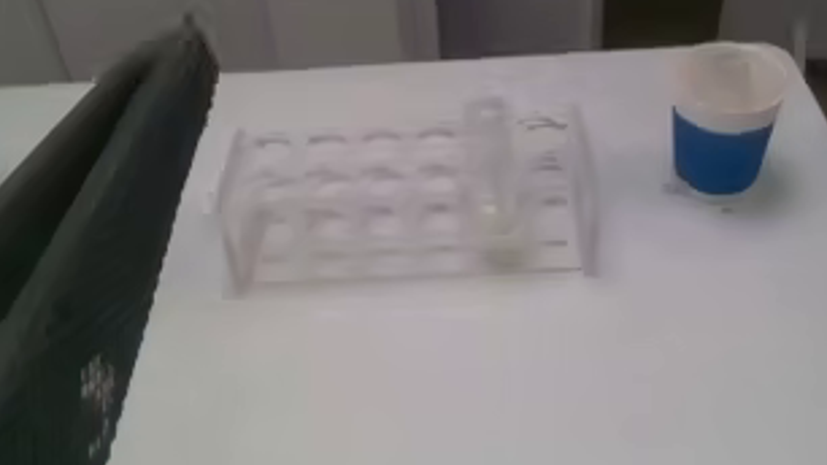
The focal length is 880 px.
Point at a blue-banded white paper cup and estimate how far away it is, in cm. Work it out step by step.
Pixel: (736, 77)
Edge pixels: (727, 194), (738, 43)
Size in the image = √((738 - 727)² + (194 - 43)²) = 151 px
Actual size ≈ 10.4 cm
Depth = focal length × actual size / size in the image = 880 × 10.4 / 151 = 60.6 cm
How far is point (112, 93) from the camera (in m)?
0.104
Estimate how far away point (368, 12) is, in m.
1.330
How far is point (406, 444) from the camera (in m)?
0.484
